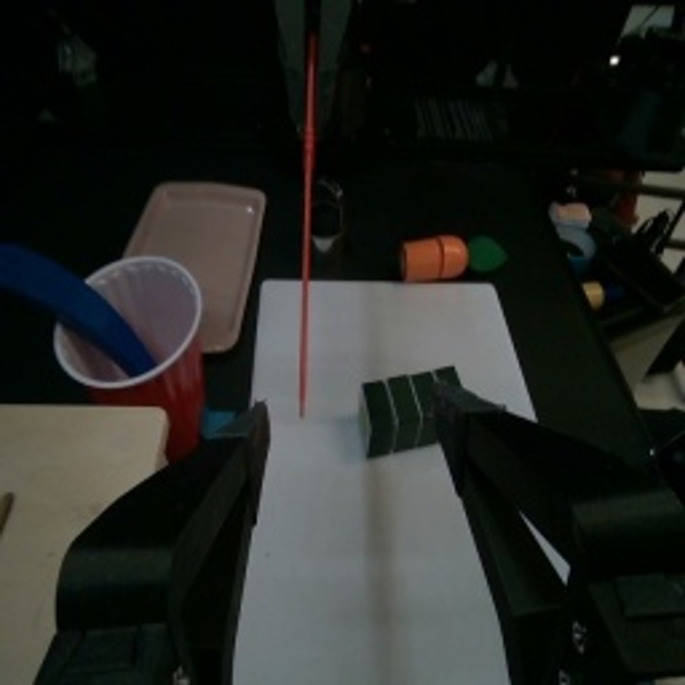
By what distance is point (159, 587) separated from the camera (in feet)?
0.187

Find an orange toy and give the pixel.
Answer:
(437, 258)
